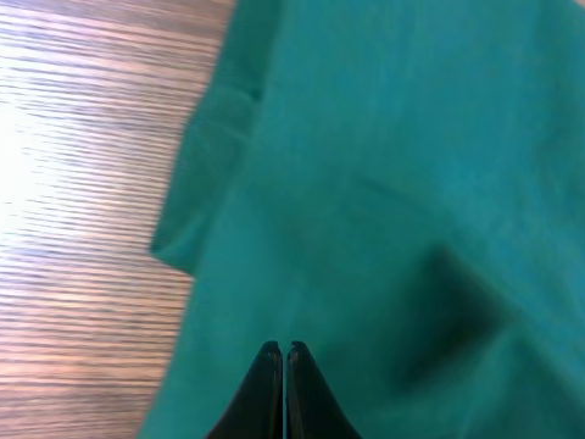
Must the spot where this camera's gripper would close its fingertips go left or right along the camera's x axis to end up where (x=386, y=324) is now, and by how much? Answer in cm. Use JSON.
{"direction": "right", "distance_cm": 4.5}

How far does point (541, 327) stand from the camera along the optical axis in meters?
0.201

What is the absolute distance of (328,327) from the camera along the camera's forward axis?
0.174 metres

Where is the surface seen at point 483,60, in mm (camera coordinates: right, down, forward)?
(91, -76, 188)

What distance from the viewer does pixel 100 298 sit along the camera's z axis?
0.149 meters

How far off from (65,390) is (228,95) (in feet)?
0.426

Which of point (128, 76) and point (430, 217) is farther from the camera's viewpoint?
point (430, 217)

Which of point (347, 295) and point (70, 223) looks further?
point (347, 295)

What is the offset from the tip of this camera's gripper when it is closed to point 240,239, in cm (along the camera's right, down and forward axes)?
(-1.9, -2.6, 6.6)

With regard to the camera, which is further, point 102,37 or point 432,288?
point 432,288

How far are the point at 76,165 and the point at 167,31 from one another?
0.061 metres

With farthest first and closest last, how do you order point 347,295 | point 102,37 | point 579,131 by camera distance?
point 579,131 > point 347,295 > point 102,37

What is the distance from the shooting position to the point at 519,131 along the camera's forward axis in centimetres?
19.6

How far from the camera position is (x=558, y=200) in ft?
0.664

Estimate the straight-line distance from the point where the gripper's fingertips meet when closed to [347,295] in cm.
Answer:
8.4

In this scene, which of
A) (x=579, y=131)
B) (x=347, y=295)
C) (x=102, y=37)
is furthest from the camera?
(x=579, y=131)

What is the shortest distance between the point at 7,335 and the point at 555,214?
0.820ft

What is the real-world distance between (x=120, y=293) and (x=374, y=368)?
0.115 metres

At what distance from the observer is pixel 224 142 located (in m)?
0.158

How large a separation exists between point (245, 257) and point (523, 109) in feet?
0.508

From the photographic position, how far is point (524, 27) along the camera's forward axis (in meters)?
0.193

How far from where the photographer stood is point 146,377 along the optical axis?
155mm

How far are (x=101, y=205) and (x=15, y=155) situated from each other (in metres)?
0.033

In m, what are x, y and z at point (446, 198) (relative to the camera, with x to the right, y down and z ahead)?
(0.072, -0.010, 0.184)

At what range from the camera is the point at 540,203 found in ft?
0.655

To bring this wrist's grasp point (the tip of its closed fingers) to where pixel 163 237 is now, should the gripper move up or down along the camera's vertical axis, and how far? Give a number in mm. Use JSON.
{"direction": "up", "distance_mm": 27}

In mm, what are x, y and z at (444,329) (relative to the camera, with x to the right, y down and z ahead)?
(72, 52, 187)
